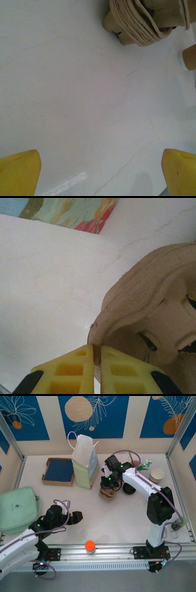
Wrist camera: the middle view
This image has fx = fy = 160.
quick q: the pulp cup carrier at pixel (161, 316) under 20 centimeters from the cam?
Yes.

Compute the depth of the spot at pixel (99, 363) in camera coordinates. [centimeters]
~8.5 centimeters.

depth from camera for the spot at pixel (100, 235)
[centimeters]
~20.8 centimeters.

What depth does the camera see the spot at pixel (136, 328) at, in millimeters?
~119 millimeters.

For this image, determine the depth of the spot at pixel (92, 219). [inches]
~6.7 inches.

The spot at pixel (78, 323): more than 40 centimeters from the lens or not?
No.

